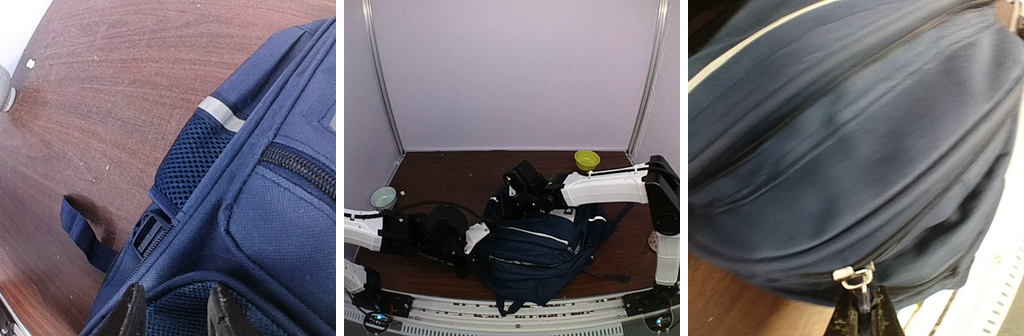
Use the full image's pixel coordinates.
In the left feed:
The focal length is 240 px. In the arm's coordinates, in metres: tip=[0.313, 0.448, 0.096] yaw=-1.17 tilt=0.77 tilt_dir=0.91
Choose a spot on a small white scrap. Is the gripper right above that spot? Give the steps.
Small white scrap: at (30, 63)
Where the gripper would land: (182, 290)
Gap right in the picture ≈ -0.318 m
Gap up in the picture ≈ 0.304 m
Picture right, in the arm's axes = (cos(yaw), sin(yaw)) = (cos(-1.17), sin(-1.17)) = (0.390, -0.921)
Picture up, in the arm's axes = (-sin(yaw), cos(yaw)) = (0.921, 0.390)
Move = gap right × picture right + gap up × picture up = -0.318 × (0.390, -0.921) + 0.304 × (0.921, 0.390) = (0.156, 0.411) m
Goal = tip + move = (0.313, 0.448) + (0.156, 0.411) = (0.469, 0.859) m
Distance to move = √(0.156² + 0.411²) = 0.440 m
Lined up (within 0.02 m)? 0.440 ≥ 0.02, so no
